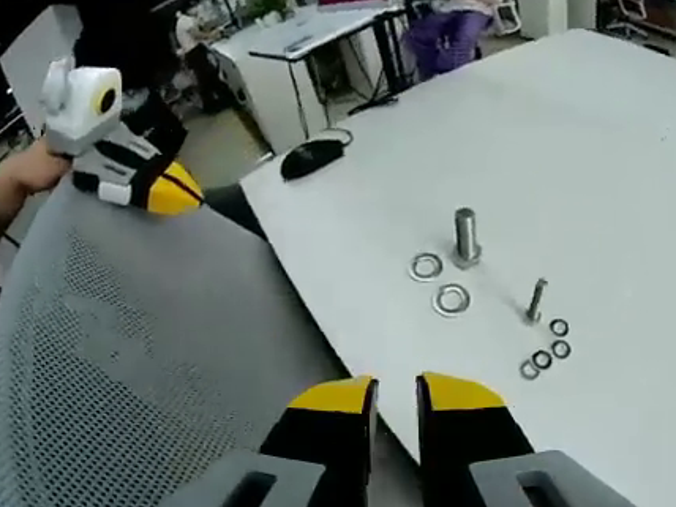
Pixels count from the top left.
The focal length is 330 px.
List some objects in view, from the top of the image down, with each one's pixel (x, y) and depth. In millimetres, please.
- white desk: [274, 75]; 1945 mm
- black computer mouse: [307, 158]; 525 mm
- small metal bolt: [466, 250]; 322 mm

